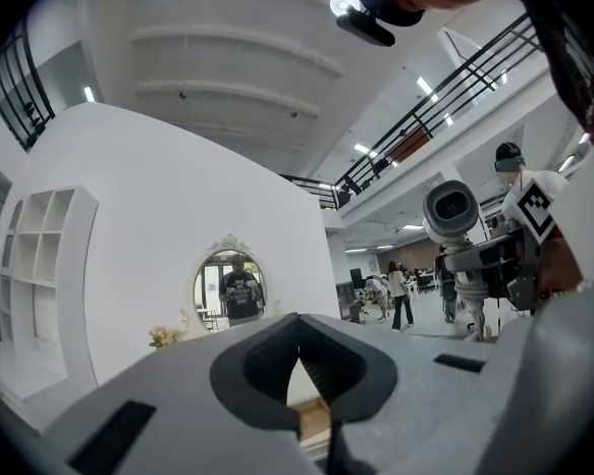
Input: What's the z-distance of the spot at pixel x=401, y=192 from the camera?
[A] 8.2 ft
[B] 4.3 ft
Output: A
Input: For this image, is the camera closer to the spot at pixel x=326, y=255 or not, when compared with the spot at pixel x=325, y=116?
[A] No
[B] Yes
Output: B
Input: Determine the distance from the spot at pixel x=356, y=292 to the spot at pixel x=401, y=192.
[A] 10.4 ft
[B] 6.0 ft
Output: A
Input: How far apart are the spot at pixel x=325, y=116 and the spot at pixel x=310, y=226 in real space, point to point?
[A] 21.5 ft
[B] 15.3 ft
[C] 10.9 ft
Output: B
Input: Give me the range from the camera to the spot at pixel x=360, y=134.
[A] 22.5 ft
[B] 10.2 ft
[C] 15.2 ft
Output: C
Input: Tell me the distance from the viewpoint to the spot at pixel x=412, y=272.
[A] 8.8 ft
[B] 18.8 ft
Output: B
